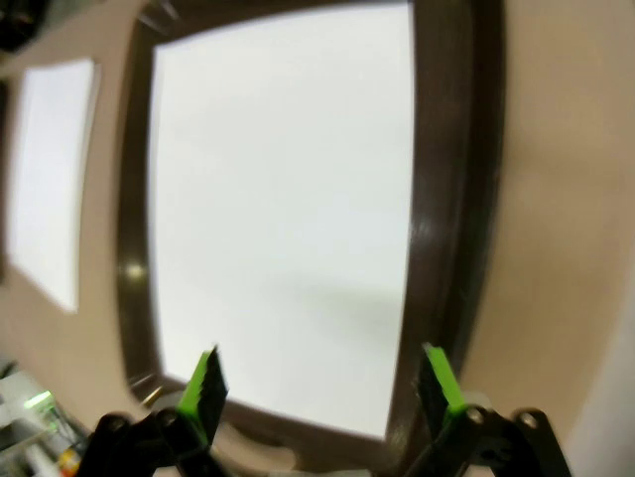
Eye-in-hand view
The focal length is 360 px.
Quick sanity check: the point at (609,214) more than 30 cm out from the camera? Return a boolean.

False

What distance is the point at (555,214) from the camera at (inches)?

Approximately 7.0 in

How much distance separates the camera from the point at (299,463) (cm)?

Approximately 27.3 cm

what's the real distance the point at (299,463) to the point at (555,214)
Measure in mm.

Approximately 275 mm

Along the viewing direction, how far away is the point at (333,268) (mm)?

Approximately 235 mm

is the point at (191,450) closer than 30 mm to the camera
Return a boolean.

False

